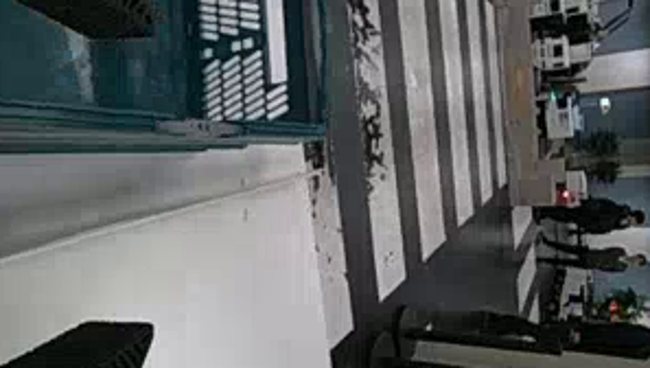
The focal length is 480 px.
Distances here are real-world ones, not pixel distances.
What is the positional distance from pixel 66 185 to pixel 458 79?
4.235 metres

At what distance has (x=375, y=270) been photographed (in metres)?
2.624

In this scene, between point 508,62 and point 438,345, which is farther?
point 508,62

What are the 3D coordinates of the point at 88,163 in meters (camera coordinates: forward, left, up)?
(0.402, 0.199, 0.018)

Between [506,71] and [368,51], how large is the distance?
4297 mm

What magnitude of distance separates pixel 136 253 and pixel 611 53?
14.173m

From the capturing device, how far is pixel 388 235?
9.108 feet

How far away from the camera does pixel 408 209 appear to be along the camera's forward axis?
120.71 inches

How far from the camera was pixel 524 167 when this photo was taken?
6695 mm

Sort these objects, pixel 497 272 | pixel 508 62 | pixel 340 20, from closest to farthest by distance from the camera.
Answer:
pixel 340 20
pixel 497 272
pixel 508 62

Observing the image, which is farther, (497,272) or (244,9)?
(497,272)

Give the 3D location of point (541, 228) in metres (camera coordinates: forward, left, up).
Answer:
(9.010, -4.166, -0.863)

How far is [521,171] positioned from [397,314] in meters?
4.475

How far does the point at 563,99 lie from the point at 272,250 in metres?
9.005

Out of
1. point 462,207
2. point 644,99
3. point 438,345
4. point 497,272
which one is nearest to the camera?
point 438,345

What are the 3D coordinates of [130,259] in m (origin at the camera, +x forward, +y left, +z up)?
(0.429, 0.174, -0.068)

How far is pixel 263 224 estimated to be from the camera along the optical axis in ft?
1.947

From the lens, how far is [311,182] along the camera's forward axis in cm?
209.3

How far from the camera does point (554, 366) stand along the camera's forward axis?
2652 millimetres

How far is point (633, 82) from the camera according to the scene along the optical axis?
1170.0 centimetres

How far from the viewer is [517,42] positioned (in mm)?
6757

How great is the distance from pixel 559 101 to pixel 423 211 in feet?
20.803
